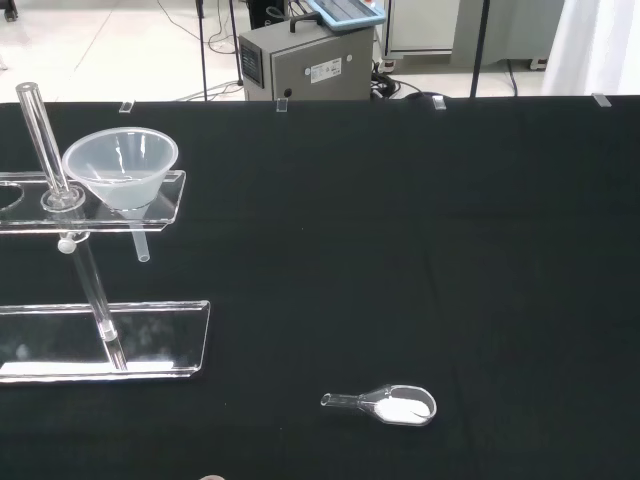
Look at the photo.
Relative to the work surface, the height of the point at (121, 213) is 18.4 centimeters.
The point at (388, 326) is 0.0 centimeters above the work surface.
